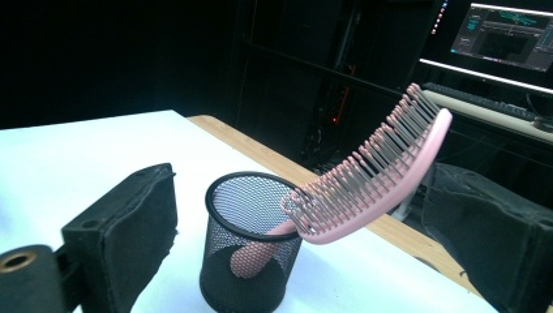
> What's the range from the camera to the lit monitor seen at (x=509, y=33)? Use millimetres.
1174
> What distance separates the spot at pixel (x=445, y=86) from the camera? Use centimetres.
133.7
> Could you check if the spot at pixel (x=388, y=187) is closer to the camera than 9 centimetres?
no
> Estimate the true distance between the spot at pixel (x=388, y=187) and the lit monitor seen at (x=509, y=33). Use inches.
58.4
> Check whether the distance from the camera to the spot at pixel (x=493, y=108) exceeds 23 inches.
yes
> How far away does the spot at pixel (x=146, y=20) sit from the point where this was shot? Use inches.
44.3
